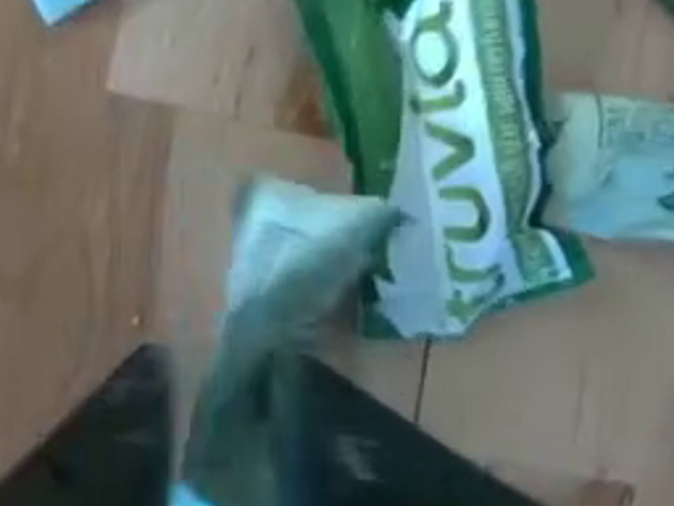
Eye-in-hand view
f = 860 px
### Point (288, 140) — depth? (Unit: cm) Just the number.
11.8

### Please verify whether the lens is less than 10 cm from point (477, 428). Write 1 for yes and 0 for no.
0

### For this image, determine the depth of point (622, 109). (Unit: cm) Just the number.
12.4

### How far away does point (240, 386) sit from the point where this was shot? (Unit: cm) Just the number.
11.0

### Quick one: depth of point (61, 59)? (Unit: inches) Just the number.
4.2

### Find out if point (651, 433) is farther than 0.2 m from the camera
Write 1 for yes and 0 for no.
0

